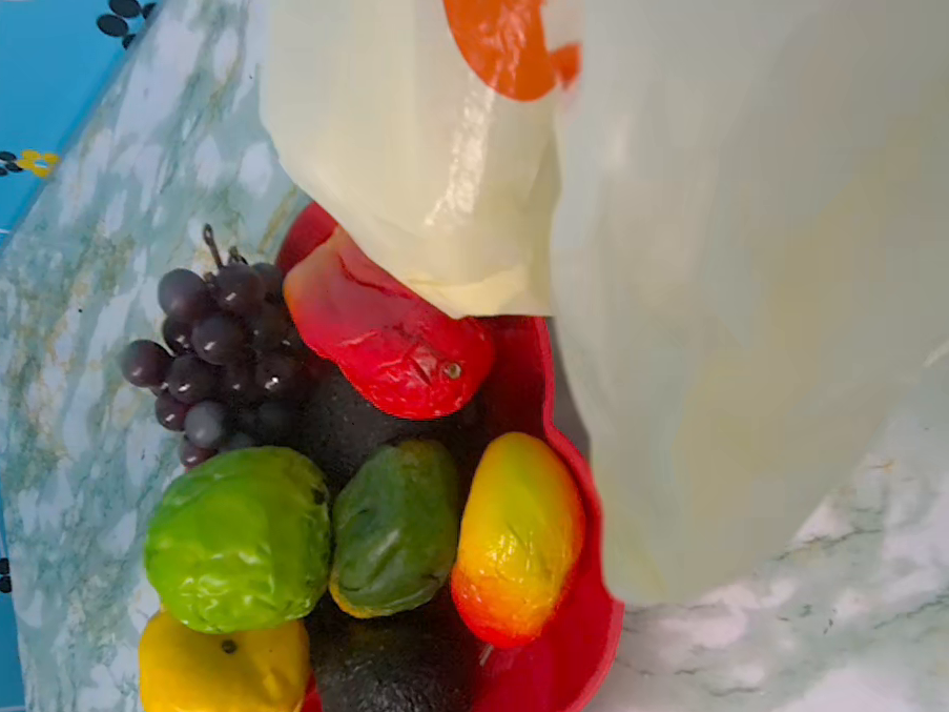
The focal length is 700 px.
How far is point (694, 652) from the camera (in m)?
0.238
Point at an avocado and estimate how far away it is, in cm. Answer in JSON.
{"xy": [396, 666], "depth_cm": 26.1}
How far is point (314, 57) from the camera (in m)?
0.168
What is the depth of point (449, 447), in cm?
24.9
